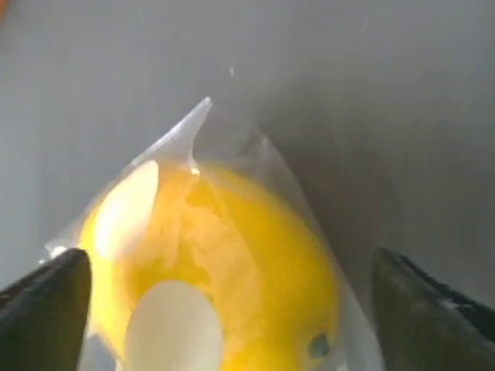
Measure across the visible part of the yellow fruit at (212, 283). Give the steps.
Physical span ≈ 7.3 cm
Edge pixels: (89, 218), (331, 345)
Span in pixels = √((331 - 89)² + (345 - 218)²) = 273 px
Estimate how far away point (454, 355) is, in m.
0.09
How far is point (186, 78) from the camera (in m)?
0.22
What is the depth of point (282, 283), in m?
0.14
